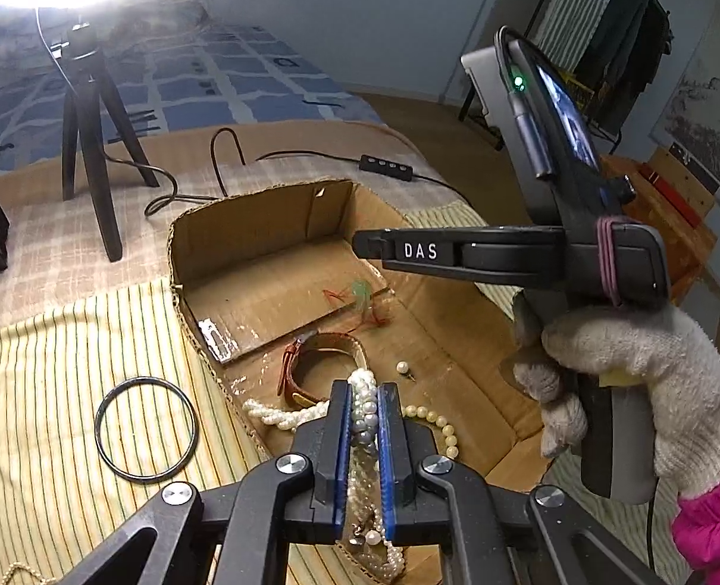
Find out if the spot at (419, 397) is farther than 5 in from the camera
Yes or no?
Yes.
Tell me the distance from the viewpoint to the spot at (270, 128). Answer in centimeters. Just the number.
47.2
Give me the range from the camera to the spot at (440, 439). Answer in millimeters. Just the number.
226
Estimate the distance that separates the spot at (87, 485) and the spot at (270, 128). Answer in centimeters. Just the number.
47.4
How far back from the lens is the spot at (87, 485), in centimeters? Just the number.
14.9
